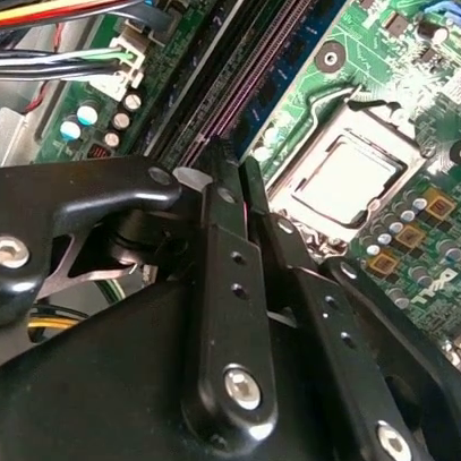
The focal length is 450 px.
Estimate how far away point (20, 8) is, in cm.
11.3
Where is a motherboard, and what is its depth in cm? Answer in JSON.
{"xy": [391, 99], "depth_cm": 17.8}
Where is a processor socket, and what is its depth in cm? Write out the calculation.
Pixel: (346, 173)
Edge pixels: (302, 222), (389, 126)
Size in the image = sqrt((389 - 302)^2 + (222 - 126)^2) = 130 px
Real size: about 5.5 cm
Depth = focal length * real size / size in the image = 450 * 5.5 / 130 = 19.0 cm
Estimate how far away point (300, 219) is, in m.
0.202
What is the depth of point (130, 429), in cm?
6.1
